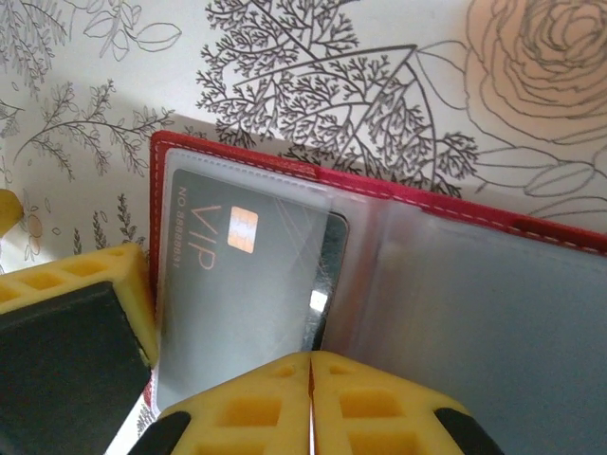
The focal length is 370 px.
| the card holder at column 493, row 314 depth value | 7.4 centimetres |
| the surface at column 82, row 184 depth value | 14.8 centimetres |
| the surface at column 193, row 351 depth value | 11.1 centimetres |
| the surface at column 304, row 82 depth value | 9.2 centimetres |
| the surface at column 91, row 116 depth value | 13.9 centimetres |
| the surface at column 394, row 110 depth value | 8.2 centimetres |
